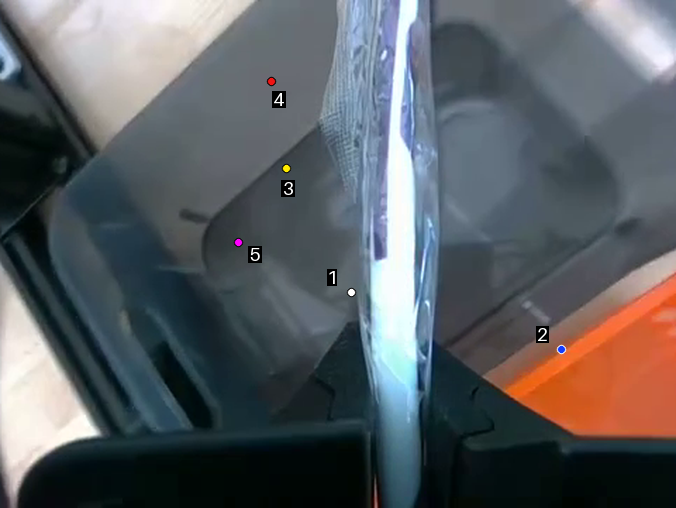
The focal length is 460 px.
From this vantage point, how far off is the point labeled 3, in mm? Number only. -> 230
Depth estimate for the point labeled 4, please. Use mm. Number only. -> 234
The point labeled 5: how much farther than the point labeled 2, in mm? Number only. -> 41
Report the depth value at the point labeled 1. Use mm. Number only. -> 218
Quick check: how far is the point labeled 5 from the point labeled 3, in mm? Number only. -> 45
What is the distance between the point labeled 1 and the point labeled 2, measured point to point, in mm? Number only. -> 95
